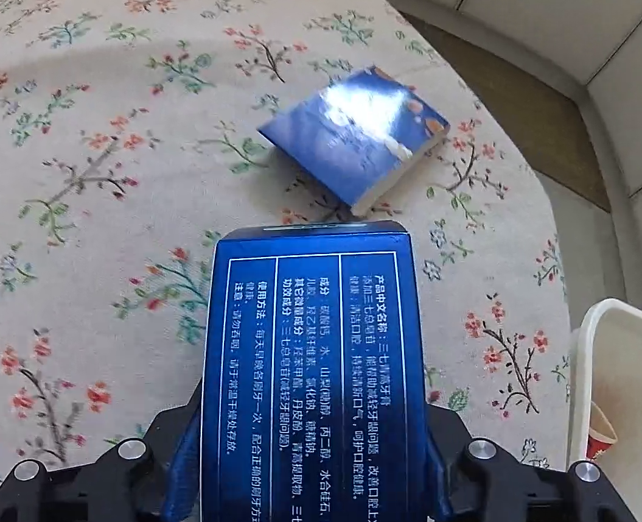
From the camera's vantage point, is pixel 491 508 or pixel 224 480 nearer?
pixel 491 508

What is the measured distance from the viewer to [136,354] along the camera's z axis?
0.124m

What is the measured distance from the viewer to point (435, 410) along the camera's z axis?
9.2 cm

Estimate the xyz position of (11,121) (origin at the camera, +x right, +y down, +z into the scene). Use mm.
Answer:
(-177, -85, 151)

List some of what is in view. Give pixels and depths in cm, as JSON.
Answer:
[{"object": "blue book", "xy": [356, 133], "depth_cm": 16.4}, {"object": "long blue box", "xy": [313, 424], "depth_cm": 8.1}]

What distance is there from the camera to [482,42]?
2.486 ft

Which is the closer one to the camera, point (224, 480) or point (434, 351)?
point (224, 480)

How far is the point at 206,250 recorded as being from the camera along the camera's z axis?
0.480ft

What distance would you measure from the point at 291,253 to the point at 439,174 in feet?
0.408

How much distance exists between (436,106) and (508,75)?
752 millimetres

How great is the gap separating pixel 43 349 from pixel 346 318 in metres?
0.119

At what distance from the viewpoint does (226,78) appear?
0.185 metres

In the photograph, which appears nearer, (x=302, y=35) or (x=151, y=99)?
(x=151, y=99)

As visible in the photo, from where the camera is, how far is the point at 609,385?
0.280m

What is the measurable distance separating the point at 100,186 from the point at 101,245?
0.031m

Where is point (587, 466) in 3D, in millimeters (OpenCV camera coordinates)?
(63, 46, 61)

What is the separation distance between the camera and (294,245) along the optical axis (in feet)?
0.335

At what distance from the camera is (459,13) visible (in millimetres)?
702
